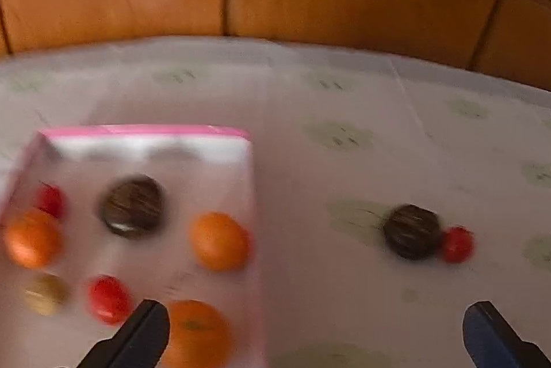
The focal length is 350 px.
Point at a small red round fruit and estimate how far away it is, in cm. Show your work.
Location: (456, 243)
Endpoints: (457, 226), (457, 264)
Apparent size = 264 - 226 = 38 px
Actual size ≈ 2.8 cm
Depth = focal length · actual size / apparent size = 350 · 2.8 / 38 = 25.8 cm
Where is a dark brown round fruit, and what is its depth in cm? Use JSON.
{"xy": [412, 231], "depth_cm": 24.5}
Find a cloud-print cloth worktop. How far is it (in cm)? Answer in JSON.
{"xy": [491, 142], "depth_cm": 37.6}
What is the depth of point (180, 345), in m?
0.151
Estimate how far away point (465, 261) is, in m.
0.260
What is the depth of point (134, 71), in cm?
35.3
